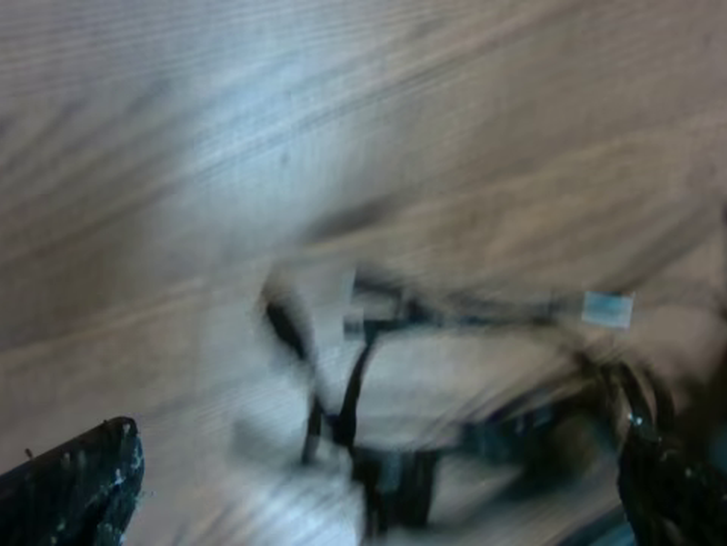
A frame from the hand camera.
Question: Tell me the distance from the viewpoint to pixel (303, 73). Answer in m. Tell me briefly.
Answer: 0.322 m.

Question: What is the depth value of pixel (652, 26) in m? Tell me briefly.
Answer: Maybe 0.396 m.

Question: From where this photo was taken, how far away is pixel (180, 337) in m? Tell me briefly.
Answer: Its depth is about 0.330 m.

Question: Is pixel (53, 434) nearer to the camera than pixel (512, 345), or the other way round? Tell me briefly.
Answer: Pixel (53, 434) is nearer the lens.

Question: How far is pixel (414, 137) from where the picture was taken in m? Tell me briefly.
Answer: About 0.353 m from the camera.

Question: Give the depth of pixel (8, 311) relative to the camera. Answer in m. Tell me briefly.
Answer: 0.297 m or so.

